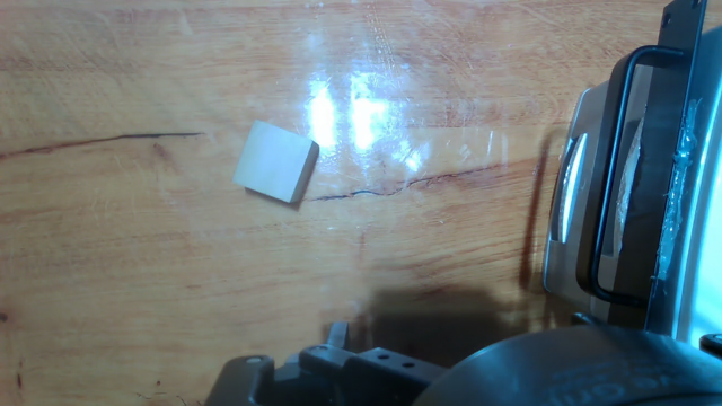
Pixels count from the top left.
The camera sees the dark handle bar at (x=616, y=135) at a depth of 25.8 cm.
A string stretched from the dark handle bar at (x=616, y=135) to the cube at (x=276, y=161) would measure 22.5 cm.
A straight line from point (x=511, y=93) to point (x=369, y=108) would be 11.8 cm long.
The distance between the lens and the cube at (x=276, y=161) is 37.6 cm.
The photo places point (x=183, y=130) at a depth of 42.5 cm.
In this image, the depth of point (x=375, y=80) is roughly 42.3 cm.
